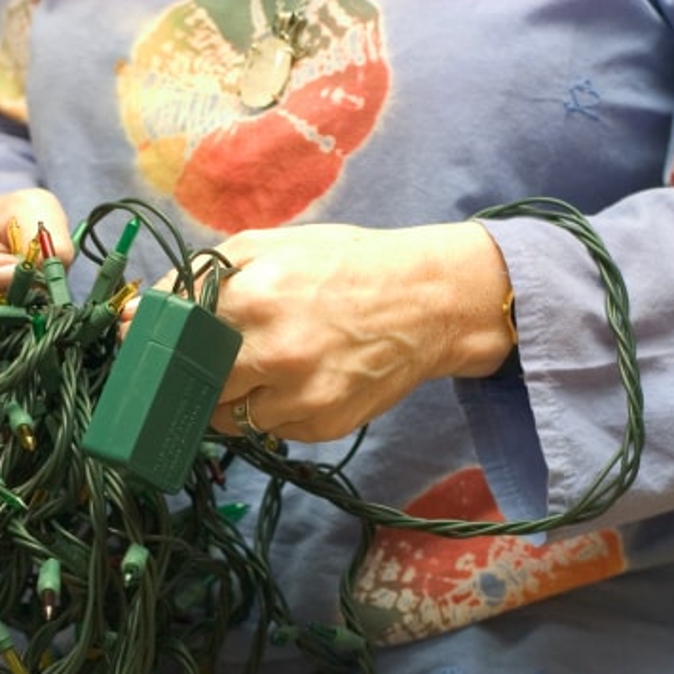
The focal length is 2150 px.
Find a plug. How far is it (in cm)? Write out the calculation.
Location: (162, 390)
Opposite edges: (131, 473), (194, 302)
Size in the image = √((194 − 131)² + (473 − 302)²) = 182 px
Real size ≈ 6.3 cm
Distance = focal length × real size ÷ size in the image = 2150 × 6.3 ÷ 182 = 74.4 cm
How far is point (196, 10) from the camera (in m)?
0.93
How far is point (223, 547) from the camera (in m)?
0.85
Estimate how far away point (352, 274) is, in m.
0.77
